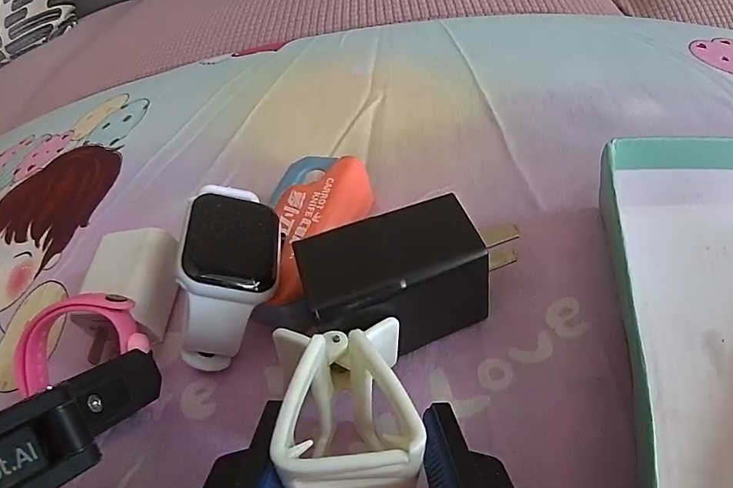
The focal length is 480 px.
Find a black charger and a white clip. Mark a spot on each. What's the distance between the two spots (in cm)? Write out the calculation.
Black charger: pixel (420, 266), depth ≈ 12.5 cm
White clip: pixel (368, 486), depth ≈ 10.0 cm
Difference in the image plane ≈ 5.2 cm
Depth difference = 12.5 − 10.0 = 2.5 cm
Total distance = √(difference in the image plane² + depth difference²) = √(5.2² + 2.5²) = 5.8 cm
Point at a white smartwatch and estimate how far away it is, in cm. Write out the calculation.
Pixel: (231, 235)
Opposite edges: (176, 274), (275, 286)
Span in the image = √((275 − 176)² + (286 − 274)²) = 100 px
Actual span ≈ 3.1 cm
Depth = focal length × actual span / span in the image = 480 × 3.1 / 100 = 14.9 cm
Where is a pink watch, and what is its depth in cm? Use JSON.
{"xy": [103, 304], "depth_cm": 15.2}
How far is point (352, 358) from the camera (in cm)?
11.8
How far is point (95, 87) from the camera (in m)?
0.436
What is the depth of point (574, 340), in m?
0.136
